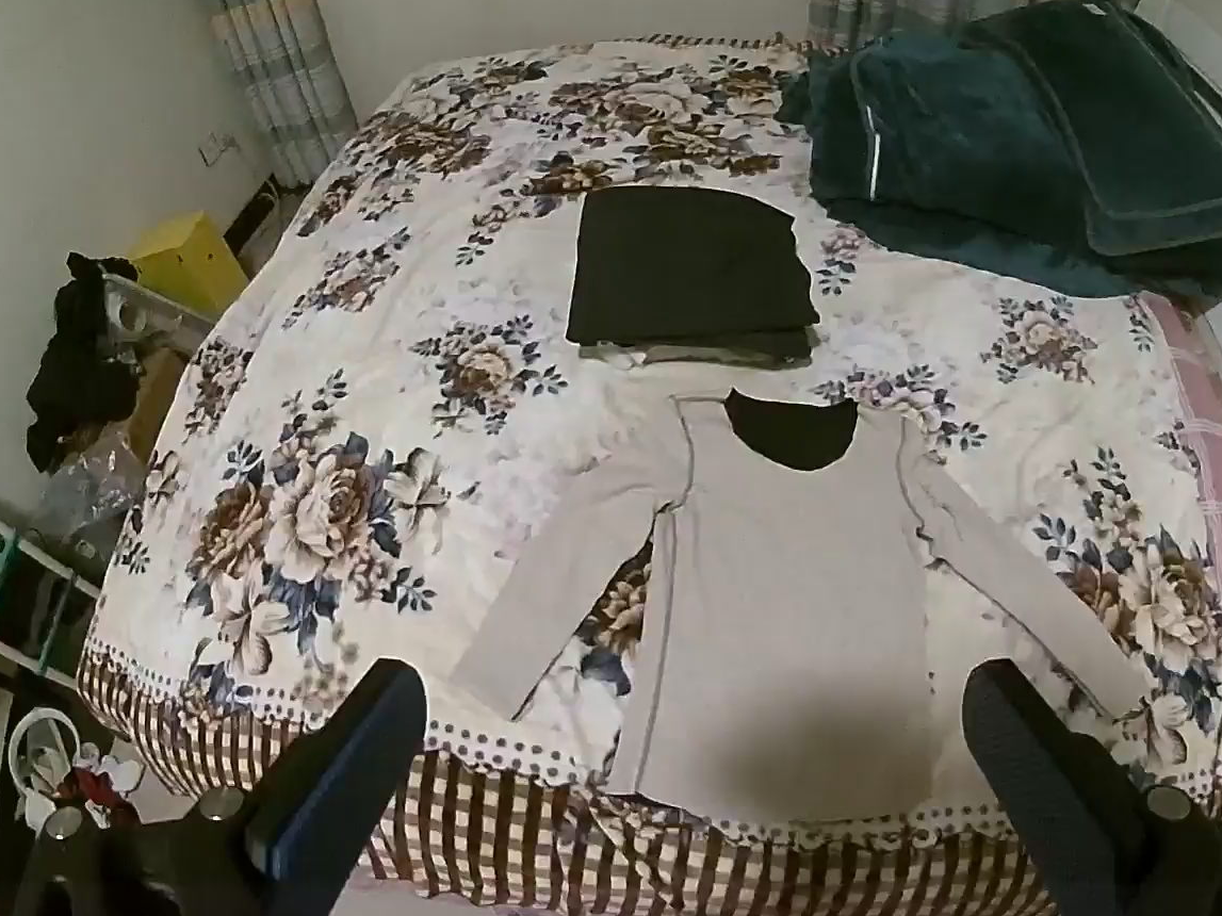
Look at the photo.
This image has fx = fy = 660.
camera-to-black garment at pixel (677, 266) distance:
32.1 inches
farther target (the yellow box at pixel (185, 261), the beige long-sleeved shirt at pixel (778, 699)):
the yellow box
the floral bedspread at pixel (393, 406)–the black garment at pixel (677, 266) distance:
16.8 inches
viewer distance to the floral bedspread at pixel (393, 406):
32.6 inches
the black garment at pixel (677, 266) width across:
12.0 inches
